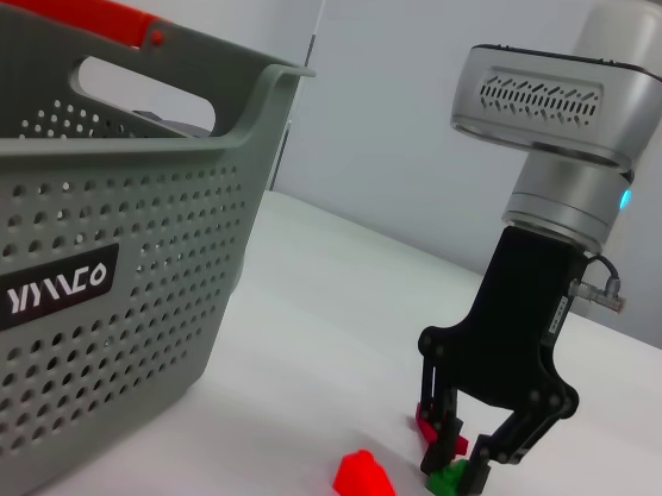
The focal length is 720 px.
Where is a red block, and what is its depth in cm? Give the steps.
Pixel: (361, 477)
Endpoints: (337, 472), (385, 472)
Size in pixels = 385 - 337 = 48 px
True size: about 2.4 cm
Distance = focal length * true size / size in pixels = 720 * 2.4 / 48 = 36.0 cm
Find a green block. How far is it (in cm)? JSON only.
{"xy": [438, 478], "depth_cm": 39.5}
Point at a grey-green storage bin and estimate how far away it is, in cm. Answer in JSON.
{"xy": [97, 240], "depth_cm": 27.2}
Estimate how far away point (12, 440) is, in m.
0.271
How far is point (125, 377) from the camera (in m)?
0.327
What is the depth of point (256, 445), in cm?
39.1
